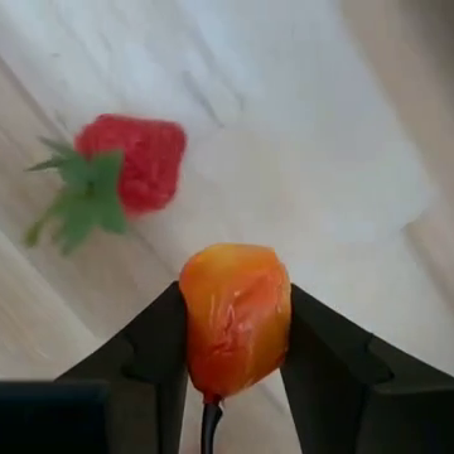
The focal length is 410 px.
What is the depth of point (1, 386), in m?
0.04
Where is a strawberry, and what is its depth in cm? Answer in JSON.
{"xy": [120, 165], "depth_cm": 11.1}
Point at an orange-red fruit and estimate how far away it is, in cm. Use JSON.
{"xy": [235, 279], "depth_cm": 9.0}
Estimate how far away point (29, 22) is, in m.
0.12
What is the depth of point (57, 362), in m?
0.14
